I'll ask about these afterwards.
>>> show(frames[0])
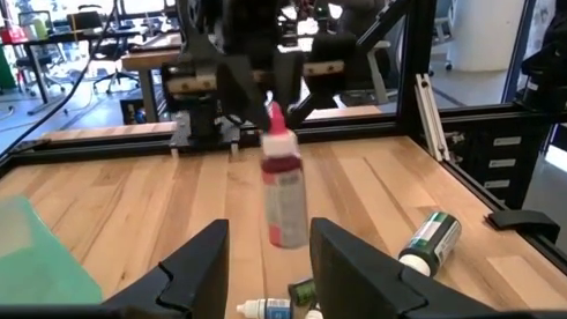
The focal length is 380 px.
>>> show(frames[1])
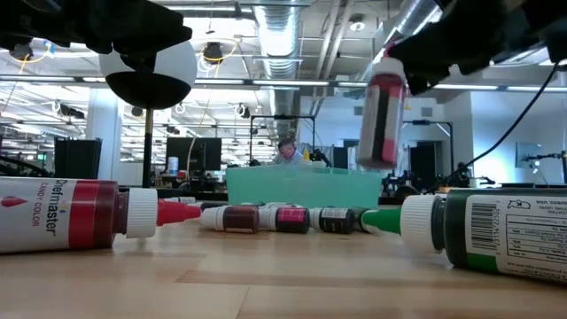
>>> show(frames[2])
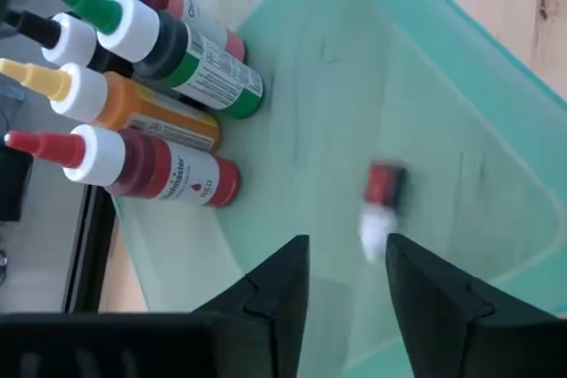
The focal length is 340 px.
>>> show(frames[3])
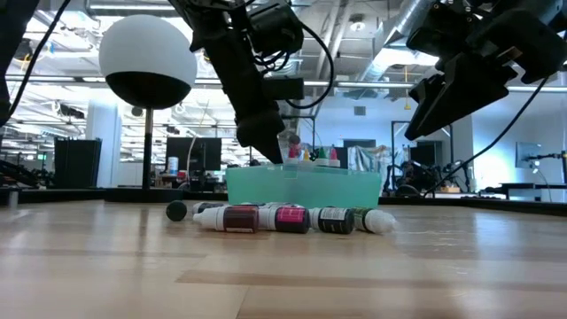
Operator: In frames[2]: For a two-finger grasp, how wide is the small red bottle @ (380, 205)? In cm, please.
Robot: 1.9
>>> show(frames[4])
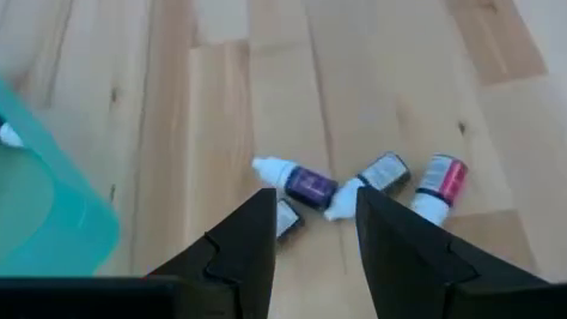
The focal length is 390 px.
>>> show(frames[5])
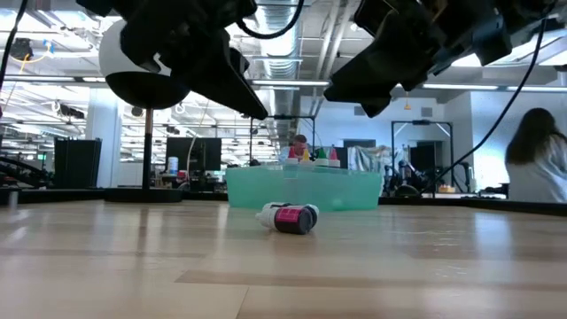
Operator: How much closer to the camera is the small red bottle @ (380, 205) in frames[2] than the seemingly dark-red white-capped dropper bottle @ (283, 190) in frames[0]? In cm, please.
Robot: 11.3
